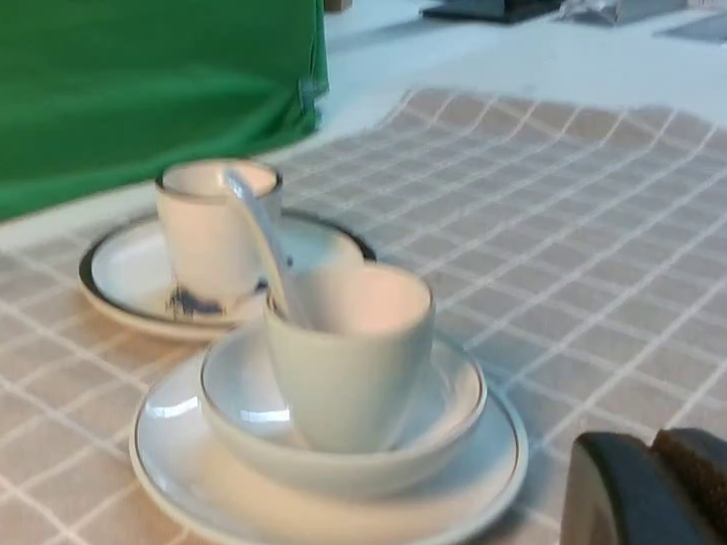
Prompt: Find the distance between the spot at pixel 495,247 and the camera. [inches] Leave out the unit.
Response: 26.3

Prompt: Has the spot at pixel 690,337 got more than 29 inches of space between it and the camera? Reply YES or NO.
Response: NO

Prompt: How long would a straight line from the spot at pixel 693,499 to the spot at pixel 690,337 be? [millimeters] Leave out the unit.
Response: 485

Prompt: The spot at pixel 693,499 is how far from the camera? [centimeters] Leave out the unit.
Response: 10.1

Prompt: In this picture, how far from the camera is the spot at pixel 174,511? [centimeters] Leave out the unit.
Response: 35.8

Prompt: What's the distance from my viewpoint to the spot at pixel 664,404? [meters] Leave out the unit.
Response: 0.490

